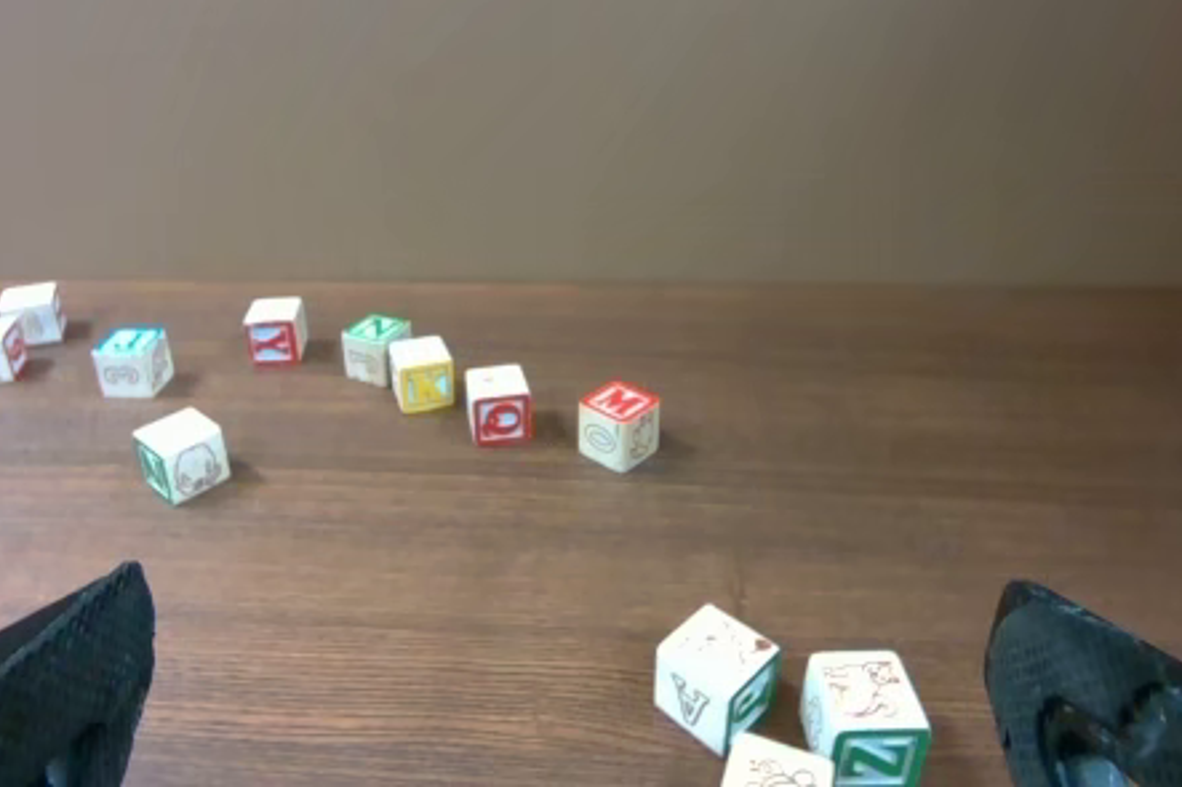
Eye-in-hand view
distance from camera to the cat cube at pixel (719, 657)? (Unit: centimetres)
28.9 cm.
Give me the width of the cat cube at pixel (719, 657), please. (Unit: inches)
1.7 in.
